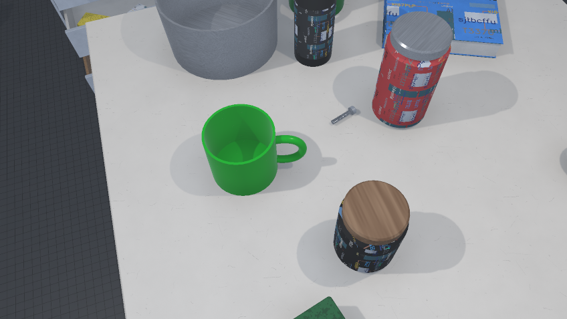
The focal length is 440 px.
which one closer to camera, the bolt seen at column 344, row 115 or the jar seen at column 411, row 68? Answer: the jar
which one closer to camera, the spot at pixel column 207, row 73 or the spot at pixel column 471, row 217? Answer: the spot at pixel column 471, row 217
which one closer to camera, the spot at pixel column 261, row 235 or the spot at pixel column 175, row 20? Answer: the spot at pixel column 261, row 235
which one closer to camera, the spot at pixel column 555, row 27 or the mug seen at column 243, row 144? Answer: the mug seen at column 243, row 144
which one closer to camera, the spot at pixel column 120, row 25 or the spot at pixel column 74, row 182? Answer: the spot at pixel column 120, row 25
